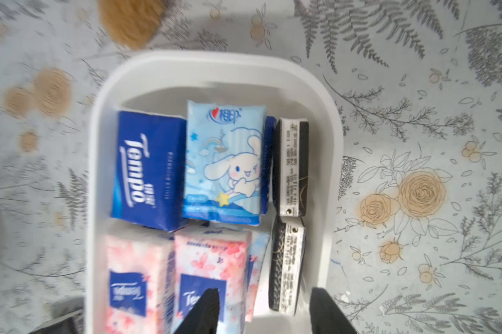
Operator: Checking: how far is the light blue packet at (x=225, y=128) from my camera right now? Use a full sentence.
Robot: In this image, the depth of the light blue packet at (x=225, y=128) is roughly 5.0 inches.
Operator: What width must the gripper clear to close on the light blue packet at (x=225, y=128)? Use a full sentence.
Robot: The true width of the light blue packet at (x=225, y=128) is 1.9 inches.
